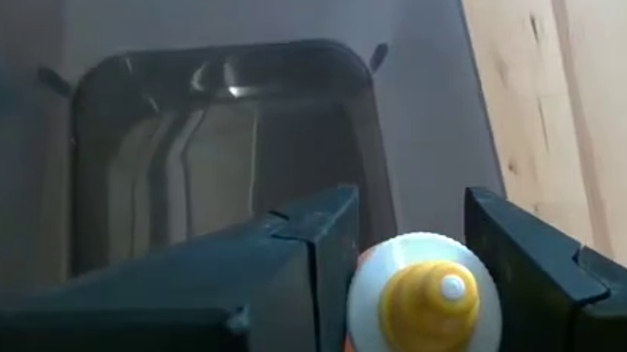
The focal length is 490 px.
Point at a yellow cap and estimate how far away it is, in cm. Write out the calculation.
Pixel: (429, 294)
Edges: (380, 312), (477, 312)
Size in the image = 477 - 380 = 97 px
Real size ~ 1.5 cm
Depth = focal length * real size / size in the image = 490 * 1.5 / 97 = 7.6 cm
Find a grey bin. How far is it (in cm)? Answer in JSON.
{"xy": [192, 90], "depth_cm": 19.5}
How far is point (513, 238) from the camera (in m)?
0.08
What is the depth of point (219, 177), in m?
0.19
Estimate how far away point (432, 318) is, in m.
0.07
